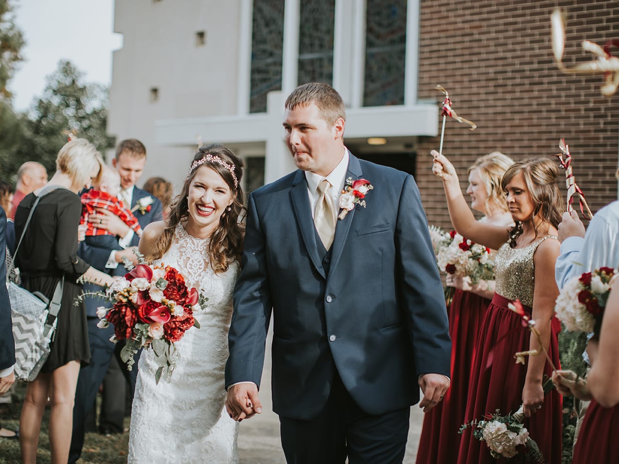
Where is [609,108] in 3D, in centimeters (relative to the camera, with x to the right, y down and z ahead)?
(451, -185, 1003)

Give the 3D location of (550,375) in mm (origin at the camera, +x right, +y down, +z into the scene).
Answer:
(1503, 893, 4148)

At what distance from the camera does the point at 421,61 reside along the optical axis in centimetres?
1152

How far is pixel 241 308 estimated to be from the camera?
3.49 meters

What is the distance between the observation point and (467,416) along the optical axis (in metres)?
4.49

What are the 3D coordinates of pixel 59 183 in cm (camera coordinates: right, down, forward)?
(-190, -37, 511)

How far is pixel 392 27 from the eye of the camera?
40.4 feet

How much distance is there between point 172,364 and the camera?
367 cm

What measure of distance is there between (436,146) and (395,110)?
0.96m

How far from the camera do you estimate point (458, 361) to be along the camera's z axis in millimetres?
5331

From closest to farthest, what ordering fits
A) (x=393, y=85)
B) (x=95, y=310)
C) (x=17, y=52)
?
(x=95, y=310), (x=393, y=85), (x=17, y=52)

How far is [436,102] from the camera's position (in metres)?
11.6

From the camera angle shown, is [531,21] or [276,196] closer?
[276,196]

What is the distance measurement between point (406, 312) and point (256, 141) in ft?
34.6

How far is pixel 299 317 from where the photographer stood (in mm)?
3368

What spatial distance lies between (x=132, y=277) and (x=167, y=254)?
475 millimetres

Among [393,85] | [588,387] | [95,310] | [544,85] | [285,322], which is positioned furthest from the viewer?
[393,85]

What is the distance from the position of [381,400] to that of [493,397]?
122 cm

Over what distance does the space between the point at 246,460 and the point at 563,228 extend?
11.4ft

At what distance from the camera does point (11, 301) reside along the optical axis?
457cm

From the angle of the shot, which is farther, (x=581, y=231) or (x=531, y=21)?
(x=531, y=21)

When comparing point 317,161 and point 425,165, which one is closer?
point 317,161

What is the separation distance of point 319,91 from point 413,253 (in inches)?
37.5
